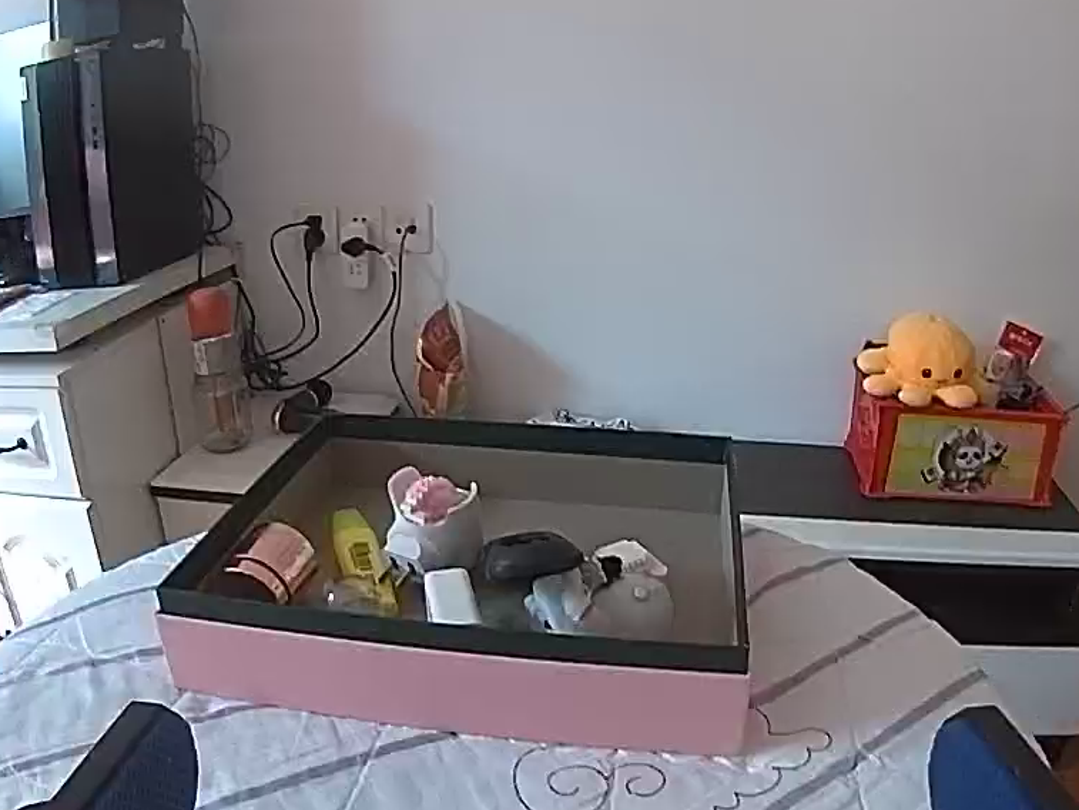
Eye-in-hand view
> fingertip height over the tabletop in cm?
About 18.6 cm
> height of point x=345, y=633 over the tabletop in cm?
About 4.4 cm
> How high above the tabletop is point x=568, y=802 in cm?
About 0.0 cm
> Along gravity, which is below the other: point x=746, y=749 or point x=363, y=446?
Point x=746, y=749
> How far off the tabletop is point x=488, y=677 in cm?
About 3.1 cm
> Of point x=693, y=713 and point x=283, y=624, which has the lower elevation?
Point x=693, y=713
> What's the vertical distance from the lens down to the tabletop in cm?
About 27.3 cm
